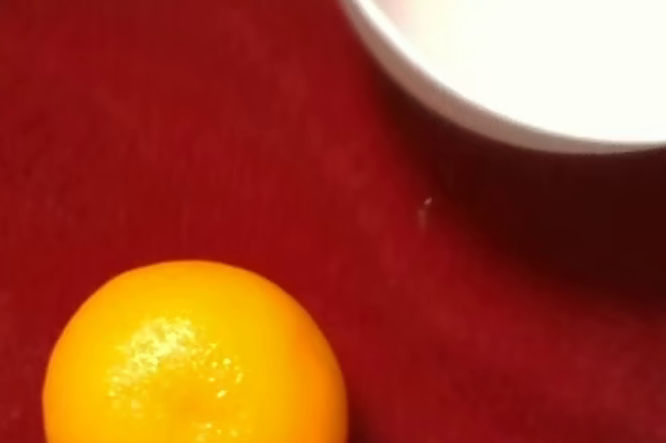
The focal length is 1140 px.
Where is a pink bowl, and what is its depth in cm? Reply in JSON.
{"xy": [548, 21], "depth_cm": 34.3}
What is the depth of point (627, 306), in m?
0.335
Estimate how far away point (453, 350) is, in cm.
33.3
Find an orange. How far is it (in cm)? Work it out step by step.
Pixel: (196, 406)
Endpoints: (44, 409), (348, 409)
Apparent size = 348 - 44 = 304 px
Actual size ≈ 7.4 cm
Distance from the camera = focal length · actual size / apparent size = 1140 · 7.4 / 304 = 27.8 cm
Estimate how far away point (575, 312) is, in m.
0.334
